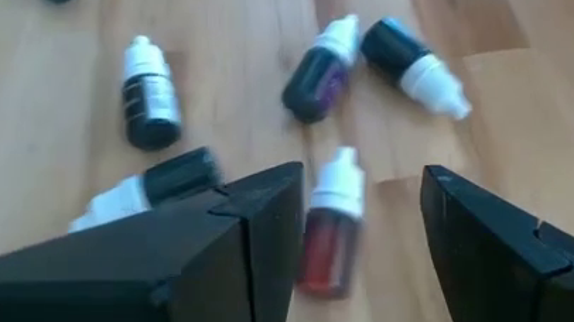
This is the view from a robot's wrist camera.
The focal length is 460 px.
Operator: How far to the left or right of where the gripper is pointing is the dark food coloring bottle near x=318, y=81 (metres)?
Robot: left by 0.013
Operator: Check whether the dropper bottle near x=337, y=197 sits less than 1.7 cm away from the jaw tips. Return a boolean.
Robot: False
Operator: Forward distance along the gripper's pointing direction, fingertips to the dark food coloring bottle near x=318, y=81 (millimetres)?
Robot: 64
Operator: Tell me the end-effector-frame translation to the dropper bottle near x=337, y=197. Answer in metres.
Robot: left by 0.007, down by 0.021 and forward by 0.028
